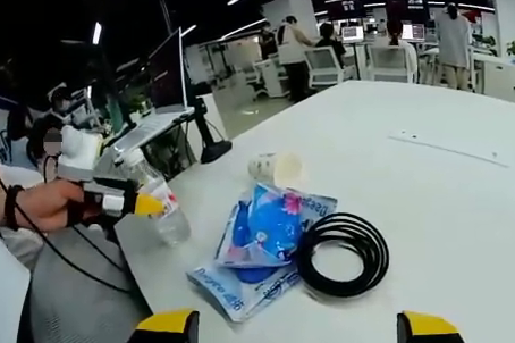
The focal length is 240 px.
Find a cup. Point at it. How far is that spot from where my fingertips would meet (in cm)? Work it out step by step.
Where the fingertips would meet: at (312, 297), depth: about 12.8 cm
Cup: at (278, 169), depth: about 40.4 cm
Ahead = object depth - fingertip depth = 40.4 - 12.8 = 27.6 cm
Right of the fingertips: about -3.4 cm
Down from the fingertips: about -10.6 cm
Distance = sqrt(ahead^2 + right^2 + down^2) = sqrt(27.6^2 + (-3.4)^2 + (-10.6)^2) = 29.8 cm
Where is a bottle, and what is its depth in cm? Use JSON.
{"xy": [172, 226], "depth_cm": 35.4}
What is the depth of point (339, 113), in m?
0.711
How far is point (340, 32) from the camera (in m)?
3.028
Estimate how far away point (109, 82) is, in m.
1.043
